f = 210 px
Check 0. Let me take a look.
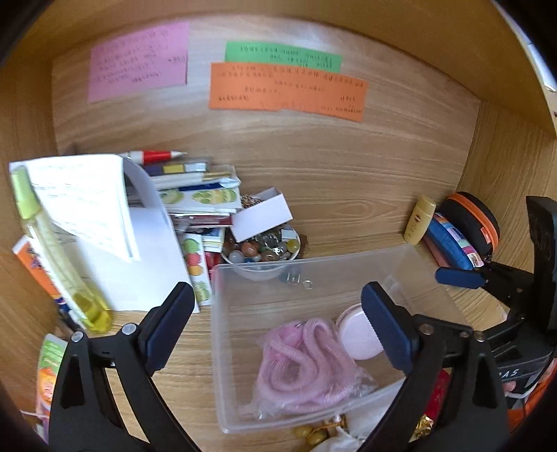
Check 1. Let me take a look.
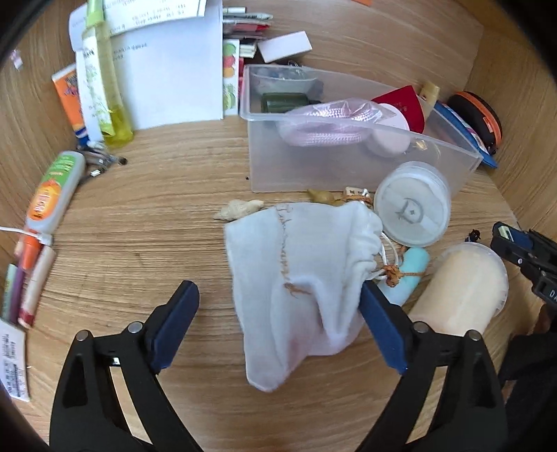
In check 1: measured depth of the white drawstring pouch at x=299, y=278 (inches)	4
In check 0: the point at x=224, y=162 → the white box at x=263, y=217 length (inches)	4
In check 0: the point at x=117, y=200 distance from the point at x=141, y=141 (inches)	7
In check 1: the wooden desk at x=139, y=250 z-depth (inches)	5
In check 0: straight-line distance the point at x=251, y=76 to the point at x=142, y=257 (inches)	9
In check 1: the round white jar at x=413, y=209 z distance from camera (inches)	6
